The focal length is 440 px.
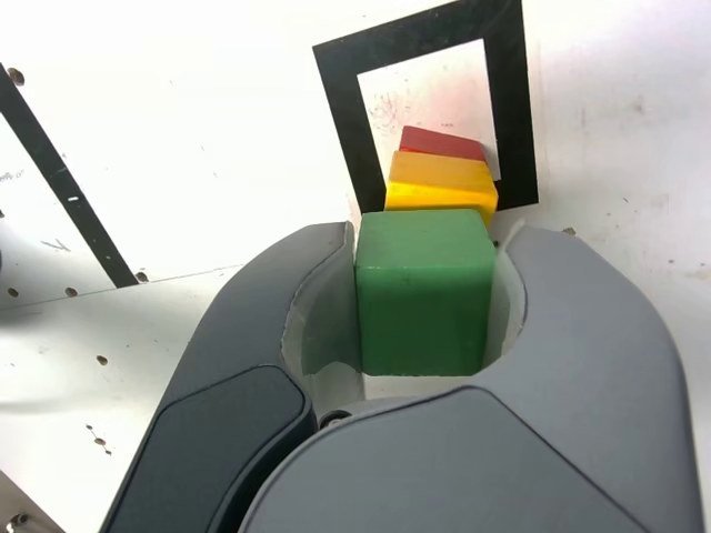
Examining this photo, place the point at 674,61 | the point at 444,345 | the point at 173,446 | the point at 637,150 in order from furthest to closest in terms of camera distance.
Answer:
the point at 637,150
the point at 674,61
the point at 444,345
the point at 173,446

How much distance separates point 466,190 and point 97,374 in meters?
0.353

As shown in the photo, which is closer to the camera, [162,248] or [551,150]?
[551,150]

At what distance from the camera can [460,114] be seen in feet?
0.714

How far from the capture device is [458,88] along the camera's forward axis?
211mm

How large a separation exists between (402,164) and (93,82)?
183 mm

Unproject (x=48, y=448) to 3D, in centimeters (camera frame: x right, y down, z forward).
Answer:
(-31.0, 18.5, 43.8)

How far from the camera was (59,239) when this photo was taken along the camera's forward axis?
295 mm

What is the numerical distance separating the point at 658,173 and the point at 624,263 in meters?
0.054

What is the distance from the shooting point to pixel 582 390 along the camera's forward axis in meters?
0.061

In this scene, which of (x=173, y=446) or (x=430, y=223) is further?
(x=430, y=223)

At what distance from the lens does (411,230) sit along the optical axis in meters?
0.132

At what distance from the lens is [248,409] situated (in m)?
0.068

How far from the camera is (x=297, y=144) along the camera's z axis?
23.8 centimetres

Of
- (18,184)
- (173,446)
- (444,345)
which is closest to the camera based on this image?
(173,446)

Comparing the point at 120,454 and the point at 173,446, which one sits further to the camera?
the point at 120,454

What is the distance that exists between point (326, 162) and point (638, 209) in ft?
0.558

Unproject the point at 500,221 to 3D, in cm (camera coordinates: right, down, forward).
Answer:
(8.4, -2.6, 24.4)

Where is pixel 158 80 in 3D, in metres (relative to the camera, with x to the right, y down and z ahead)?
(-0.103, -0.100, 0.230)

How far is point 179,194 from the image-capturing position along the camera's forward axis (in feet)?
0.865

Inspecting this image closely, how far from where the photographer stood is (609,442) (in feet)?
0.179

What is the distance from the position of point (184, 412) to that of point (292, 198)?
0.197 metres

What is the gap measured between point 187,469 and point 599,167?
234mm
